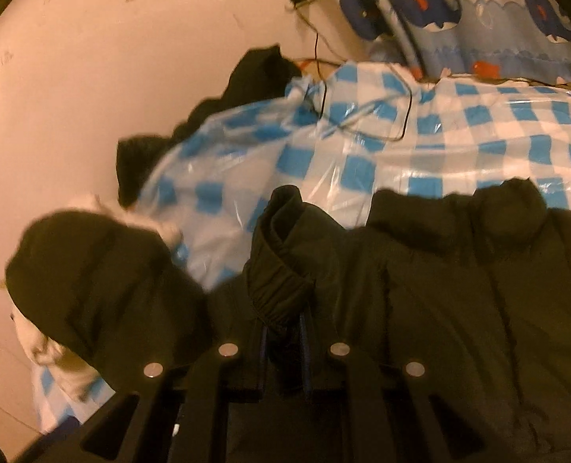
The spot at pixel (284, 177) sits 0.374 m from the camera.
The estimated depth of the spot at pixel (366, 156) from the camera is 0.354 m.
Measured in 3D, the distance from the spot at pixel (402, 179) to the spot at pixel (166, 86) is 0.676 m.
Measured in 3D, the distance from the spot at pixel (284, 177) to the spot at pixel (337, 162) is 0.085 m.
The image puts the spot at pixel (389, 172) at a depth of 0.343 m.
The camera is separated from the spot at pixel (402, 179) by 0.334 m.
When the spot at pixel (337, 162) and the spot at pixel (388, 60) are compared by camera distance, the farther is the spot at pixel (388, 60).
